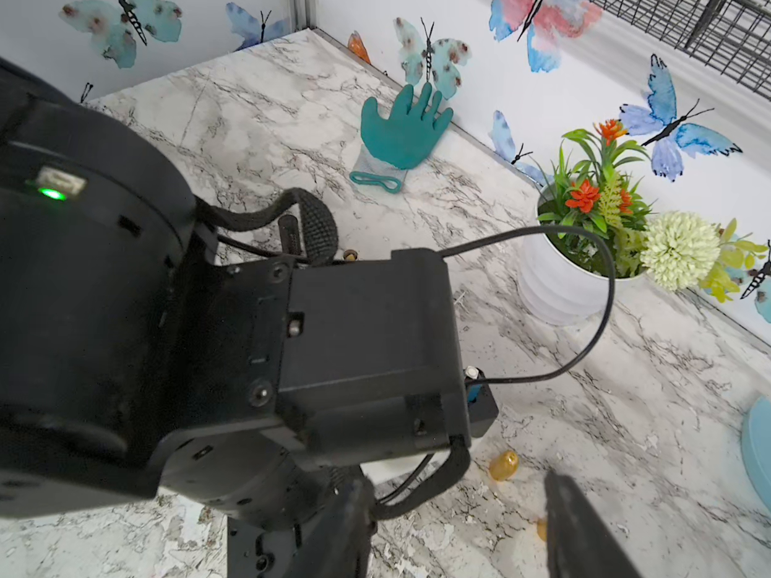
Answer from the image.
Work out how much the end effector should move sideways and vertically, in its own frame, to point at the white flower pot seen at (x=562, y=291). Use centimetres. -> 10.9cm right, 11.3cm down
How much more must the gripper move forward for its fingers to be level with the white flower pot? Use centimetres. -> 29.2cm
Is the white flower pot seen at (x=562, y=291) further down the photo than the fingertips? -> no
